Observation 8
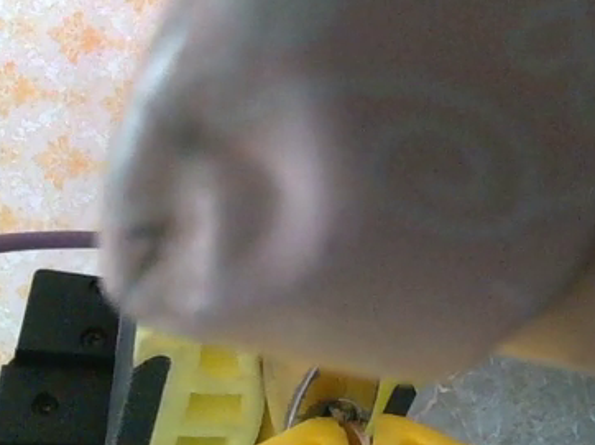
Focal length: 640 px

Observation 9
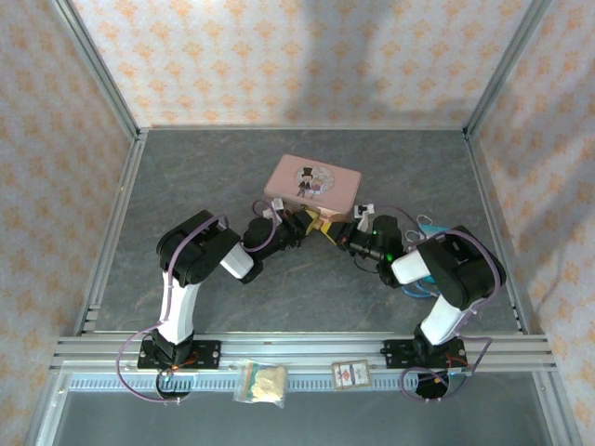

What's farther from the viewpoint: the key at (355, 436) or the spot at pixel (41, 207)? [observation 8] the spot at pixel (41, 207)
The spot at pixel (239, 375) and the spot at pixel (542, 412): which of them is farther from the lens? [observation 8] the spot at pixel (542, 412)
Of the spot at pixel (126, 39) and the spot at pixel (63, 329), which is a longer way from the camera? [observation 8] the spot at pixel (126, 39)
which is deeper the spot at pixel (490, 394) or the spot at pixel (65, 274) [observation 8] the spot at pixel (490, 394)
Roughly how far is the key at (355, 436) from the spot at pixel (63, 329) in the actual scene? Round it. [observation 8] 4 inches
